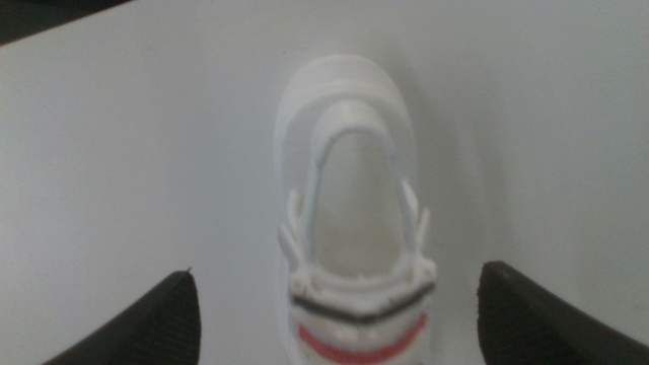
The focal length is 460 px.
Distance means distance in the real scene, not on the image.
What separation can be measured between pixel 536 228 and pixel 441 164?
49 mm

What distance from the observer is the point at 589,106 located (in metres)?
0.17

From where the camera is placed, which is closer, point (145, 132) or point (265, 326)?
point (145, 132)

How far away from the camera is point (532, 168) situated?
0.591ft

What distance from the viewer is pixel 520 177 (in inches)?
7.13

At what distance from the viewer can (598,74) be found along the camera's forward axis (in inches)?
6.71

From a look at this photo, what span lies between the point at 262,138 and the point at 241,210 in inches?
1.15

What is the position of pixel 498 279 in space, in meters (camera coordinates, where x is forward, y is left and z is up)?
(0.104, -0.038, -0.021)

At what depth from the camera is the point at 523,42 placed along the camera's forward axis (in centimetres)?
16.6

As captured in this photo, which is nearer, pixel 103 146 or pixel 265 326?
pixel 103 146

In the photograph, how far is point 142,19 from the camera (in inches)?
6.26

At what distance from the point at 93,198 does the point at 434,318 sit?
0.15 meters

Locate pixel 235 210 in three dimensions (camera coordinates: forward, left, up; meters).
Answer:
(0.177, 0.036, -0.010)

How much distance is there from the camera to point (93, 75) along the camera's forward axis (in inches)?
6.41

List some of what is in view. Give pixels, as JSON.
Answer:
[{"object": "shoe", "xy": [349, 219]}]

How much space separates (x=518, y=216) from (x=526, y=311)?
101 mm

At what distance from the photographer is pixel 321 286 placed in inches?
6.85
